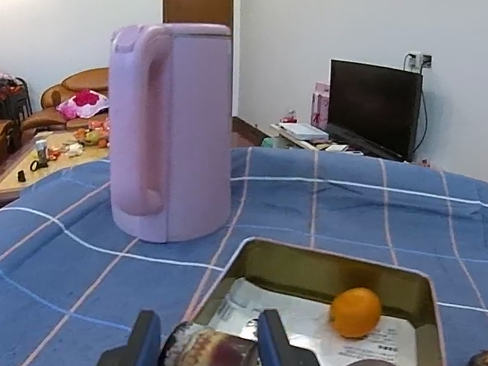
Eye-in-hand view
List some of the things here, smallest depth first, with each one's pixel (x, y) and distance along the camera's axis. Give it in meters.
1. orange fruit: [354, 313]; 0.214 m
2. pink electric kettle: [170, 85]; 0.274 m
3. black television: [373, 109]; 1.610 m
4. pink floral pillow: [85, 104]; 3.016 m
5. brown leather sofa: [96, 80]; 3.308 m

